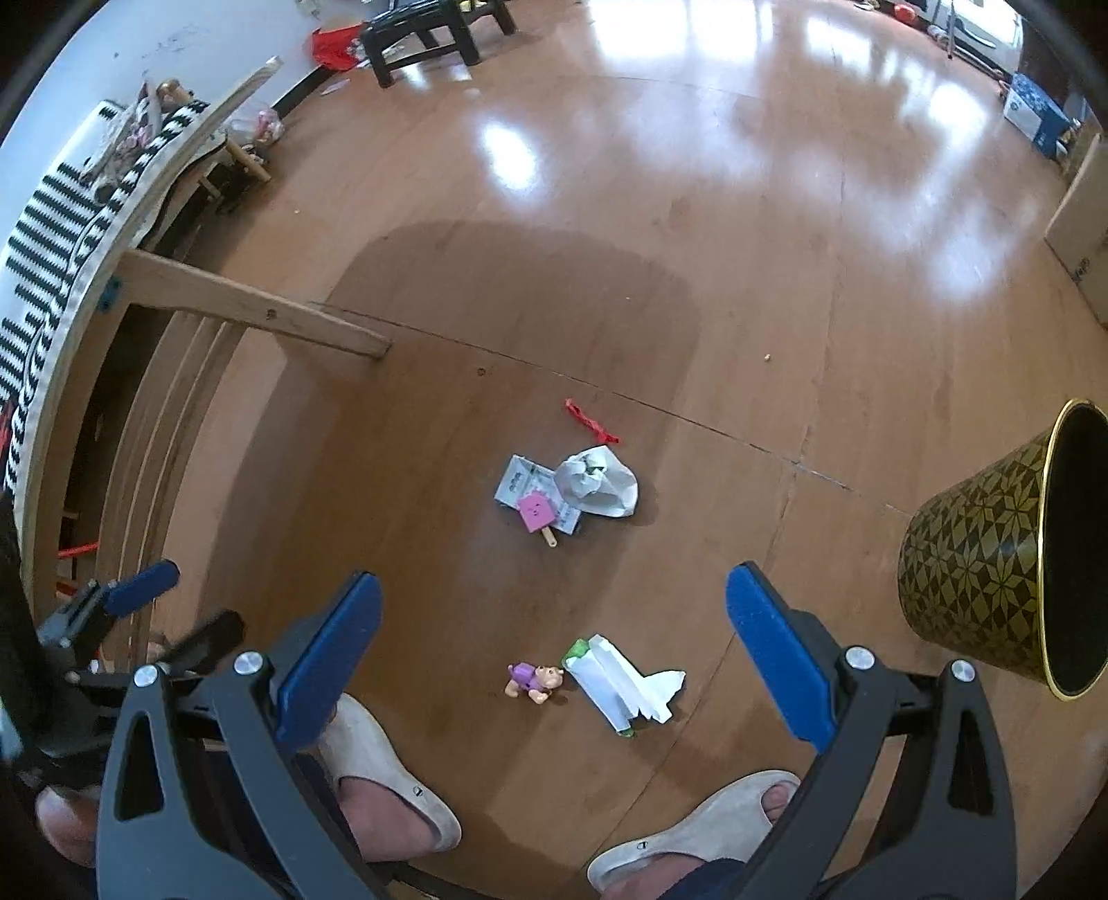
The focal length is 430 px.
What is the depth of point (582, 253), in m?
0.557
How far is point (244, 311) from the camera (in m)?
0.361
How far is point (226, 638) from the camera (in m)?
0.125
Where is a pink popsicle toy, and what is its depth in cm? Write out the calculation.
Pixel: (537, 511)
Endpoints: (528, 495), (554, 547)
Span in the image = √((554 − 528)² + (547 − 495)²) = 58 px
Real span ≈ 6.2 cm
Distance = focal length × real span ÷ span in the image = 430 × 6.2 ÷ 58 = 46.0 cm
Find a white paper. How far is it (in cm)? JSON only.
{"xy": [624, 695], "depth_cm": 37.1}
